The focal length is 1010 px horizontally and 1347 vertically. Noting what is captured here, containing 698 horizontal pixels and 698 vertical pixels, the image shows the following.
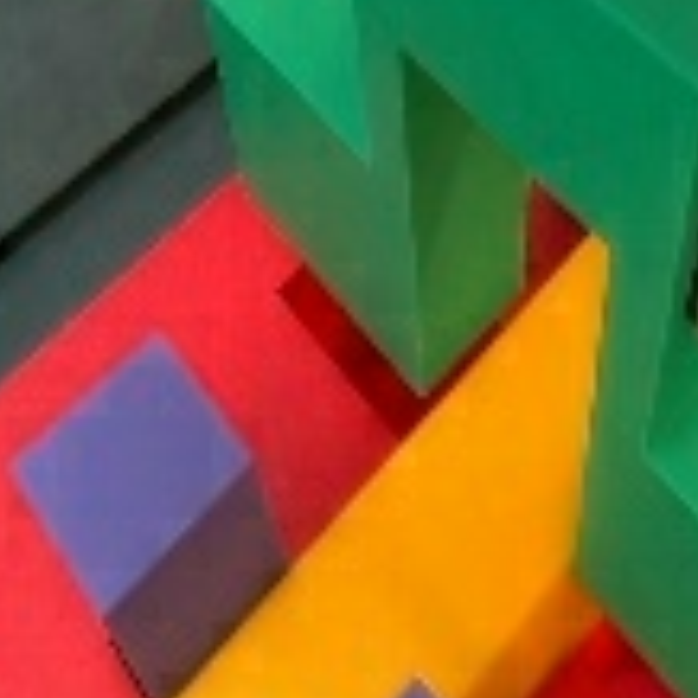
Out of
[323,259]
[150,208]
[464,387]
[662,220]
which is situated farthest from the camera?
[150,208]

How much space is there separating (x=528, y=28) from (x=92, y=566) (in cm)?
9.4

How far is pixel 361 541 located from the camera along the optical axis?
0.191 metres

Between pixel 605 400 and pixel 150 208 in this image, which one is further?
pixel 150 208

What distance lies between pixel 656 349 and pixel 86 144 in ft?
0.876

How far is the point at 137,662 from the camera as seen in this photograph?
17.7 centimetres

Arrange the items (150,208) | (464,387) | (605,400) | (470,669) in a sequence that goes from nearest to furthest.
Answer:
1. (605,400)
2. (470,669)
3. (464,387)
4. (150,208)

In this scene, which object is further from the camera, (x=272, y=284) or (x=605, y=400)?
(x=272, y=284)

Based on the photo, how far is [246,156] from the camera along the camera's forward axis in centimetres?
23.5

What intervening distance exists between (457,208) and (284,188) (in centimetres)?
5.0

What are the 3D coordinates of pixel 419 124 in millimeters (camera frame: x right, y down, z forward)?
(12, -28, 170)

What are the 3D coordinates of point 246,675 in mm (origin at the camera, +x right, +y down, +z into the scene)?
(-18, 43, 183)

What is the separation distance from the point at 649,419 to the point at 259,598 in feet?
0.275

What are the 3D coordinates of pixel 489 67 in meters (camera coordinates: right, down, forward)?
(0.020, -0.030, 0.138)

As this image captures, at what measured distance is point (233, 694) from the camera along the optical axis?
0.182 meters

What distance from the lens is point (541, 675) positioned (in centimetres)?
19.7

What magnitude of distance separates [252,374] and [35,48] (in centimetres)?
15.6

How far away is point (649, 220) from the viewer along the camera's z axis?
0.124m

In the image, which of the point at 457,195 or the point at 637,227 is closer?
the point at 637,227

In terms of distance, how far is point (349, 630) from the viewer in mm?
183

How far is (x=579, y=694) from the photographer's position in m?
0.200

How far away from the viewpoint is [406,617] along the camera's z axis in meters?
0.183

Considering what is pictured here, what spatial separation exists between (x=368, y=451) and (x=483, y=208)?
0.058m
